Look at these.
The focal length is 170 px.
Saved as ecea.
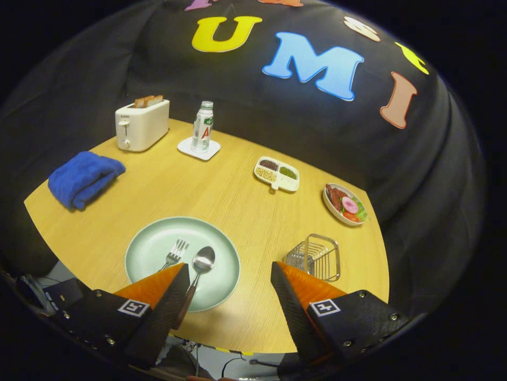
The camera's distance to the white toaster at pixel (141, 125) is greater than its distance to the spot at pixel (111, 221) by 14.5 centimetres.
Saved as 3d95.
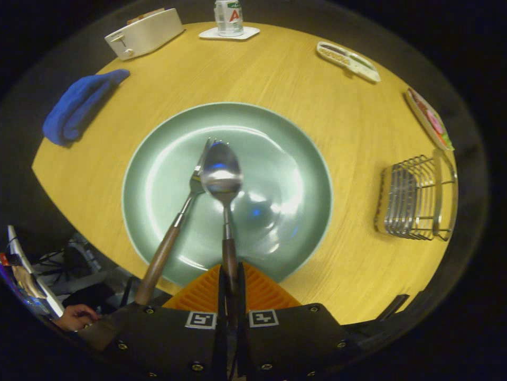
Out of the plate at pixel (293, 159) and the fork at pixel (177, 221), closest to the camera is the fork.
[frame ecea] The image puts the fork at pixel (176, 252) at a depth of 27.1 centimetres.
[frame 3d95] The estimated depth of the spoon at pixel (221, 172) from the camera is 15.9 centimetres.
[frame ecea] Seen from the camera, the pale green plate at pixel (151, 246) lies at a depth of 26.0 centimetres.
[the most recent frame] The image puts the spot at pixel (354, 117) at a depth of 20.4 centimetres.
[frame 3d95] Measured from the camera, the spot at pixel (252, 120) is 17.5 centimetres away.
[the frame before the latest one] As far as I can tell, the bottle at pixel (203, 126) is 50.0 centimetres from the camera.
